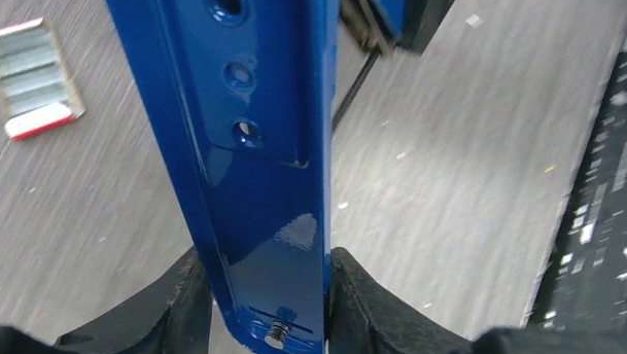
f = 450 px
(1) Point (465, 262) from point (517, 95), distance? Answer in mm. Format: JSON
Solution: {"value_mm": 119}
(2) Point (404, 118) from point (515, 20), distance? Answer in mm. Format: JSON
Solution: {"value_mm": 110}
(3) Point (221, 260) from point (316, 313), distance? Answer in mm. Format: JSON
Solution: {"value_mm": 31}
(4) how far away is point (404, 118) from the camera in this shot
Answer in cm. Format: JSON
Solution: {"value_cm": 29.6}
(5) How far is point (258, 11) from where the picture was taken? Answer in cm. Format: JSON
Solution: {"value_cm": 7.3}
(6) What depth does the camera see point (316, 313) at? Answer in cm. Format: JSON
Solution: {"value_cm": 12.6}
